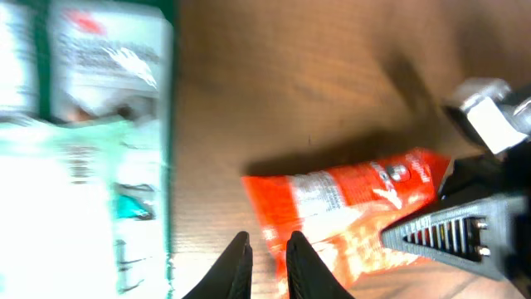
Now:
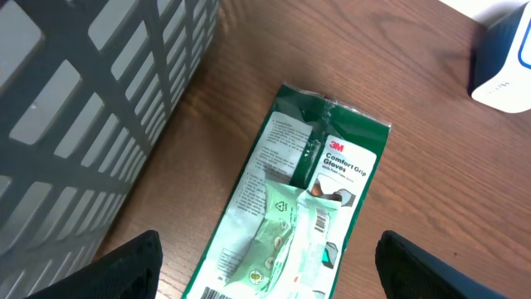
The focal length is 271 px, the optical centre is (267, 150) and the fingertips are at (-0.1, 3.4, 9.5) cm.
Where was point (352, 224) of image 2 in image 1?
[170, 144]
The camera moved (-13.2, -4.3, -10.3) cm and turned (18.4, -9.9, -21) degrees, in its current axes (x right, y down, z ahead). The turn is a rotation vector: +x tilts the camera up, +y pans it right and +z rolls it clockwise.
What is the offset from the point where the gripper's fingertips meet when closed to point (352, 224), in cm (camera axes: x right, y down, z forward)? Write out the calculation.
In image 1: (170, 144)
Lens distortion: small
With the camera's turn undone = (170, 144) rotated by (-18.4, 9.9, 21) degrees = (210, 204)
Parallax in x = 210 - 352 = -142 px
Pixels from centre = 210 - 267 = -57 px
Depth = (focal length * move right - pixels from centre * move ahead) / parallax = (271 * (-13.2) - (-57) * (-10.3)) / (-142) = (-3577.2 - 587.1) / (-142) = -4164.3 / (-142) = 29.3 cm
Right of the camera = (x - centre x) * depth / focal length = (352 - 267) * 29.3 / 271 = 9.2 cm
Down from the camera = (y - centre y) * depth / focal length = (224 - 150) * 29.3 / 271 = 8.0 cm
Offset = (right, down, depth) - fingertips = (9.2, 8.0, 29.3) - (-0.1, 3.4, 9.5) = (9.3, 4.6, 19.8) cm
Between the fingers? no
